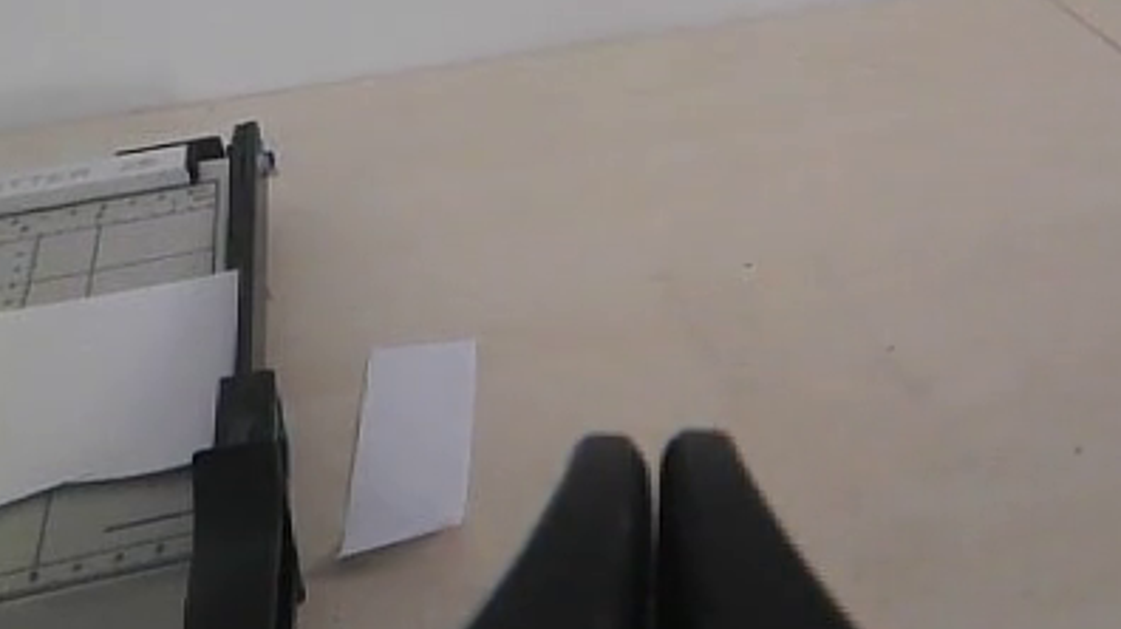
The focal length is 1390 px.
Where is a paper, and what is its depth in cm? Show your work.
Pixel: (414, 451)
Edges: (359, 442), (468, 458)
Span in the image = √((468 - 359)² + (458 - 442)²) = 110 px
True span ≈ 3.7 cm
Depth = focal length × true span / span in the image = 1390 × 3.7 / 110 = 46.8 cm
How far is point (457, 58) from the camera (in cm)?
69.4
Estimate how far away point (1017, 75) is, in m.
0.649
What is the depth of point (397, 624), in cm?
37.9
